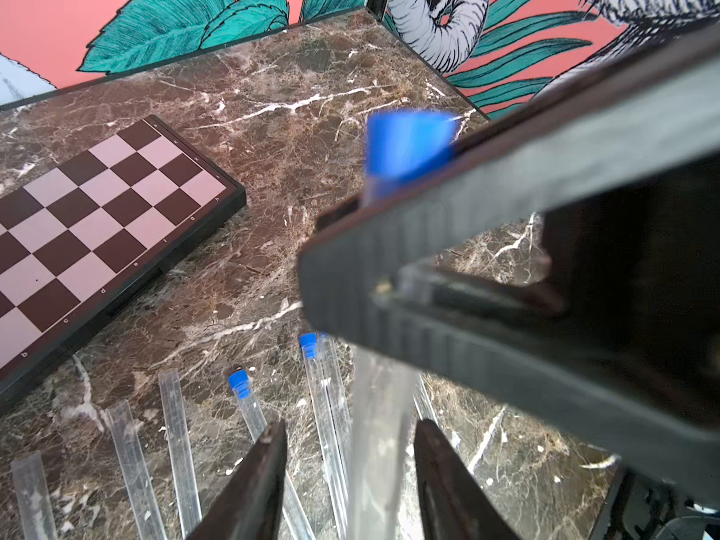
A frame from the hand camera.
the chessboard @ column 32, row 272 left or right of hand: Left
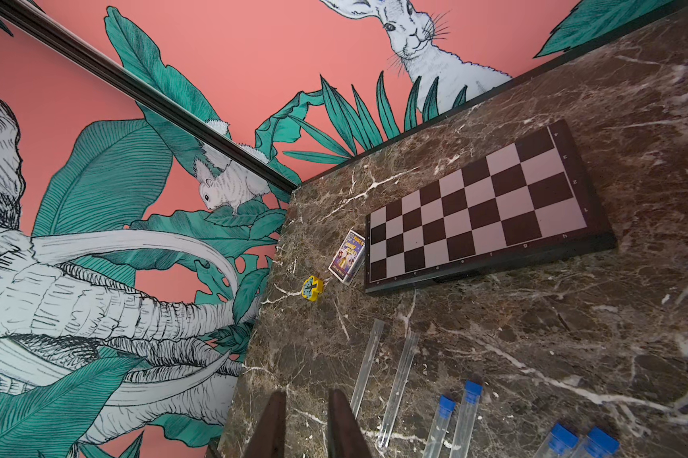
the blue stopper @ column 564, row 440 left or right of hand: Right
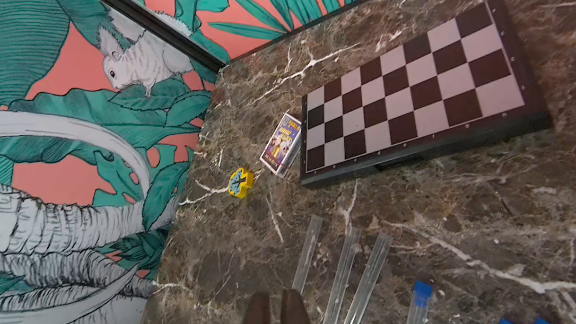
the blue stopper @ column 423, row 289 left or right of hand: Right
